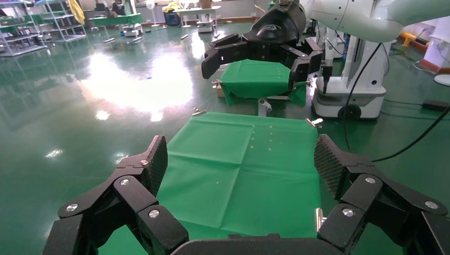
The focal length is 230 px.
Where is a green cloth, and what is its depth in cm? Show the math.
Pixel: (133, 18)
Opposite edges: (93, 23), (142, 18)
Size in the image = sqrt((142 - 93)^2 + (23 - 18)^2) = 49 px
Physical size: about 111.6 cm
Depth = focal length * physical size / size in the image = 230 * 111.6 / 49 = 523.8 cm
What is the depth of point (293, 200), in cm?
67.4
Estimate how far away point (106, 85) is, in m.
2.96
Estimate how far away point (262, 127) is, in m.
0.99
